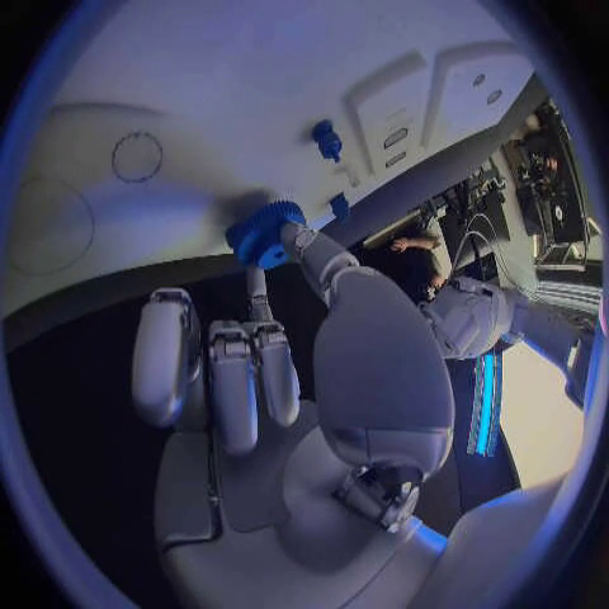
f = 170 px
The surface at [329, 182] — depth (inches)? 5.8 in
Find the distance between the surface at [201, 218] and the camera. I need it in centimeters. 10.5 cm
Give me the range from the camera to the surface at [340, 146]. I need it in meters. 0.085 m
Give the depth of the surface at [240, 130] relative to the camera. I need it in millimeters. 64 mm
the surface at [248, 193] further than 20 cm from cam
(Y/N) N
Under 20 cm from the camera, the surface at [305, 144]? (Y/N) Y
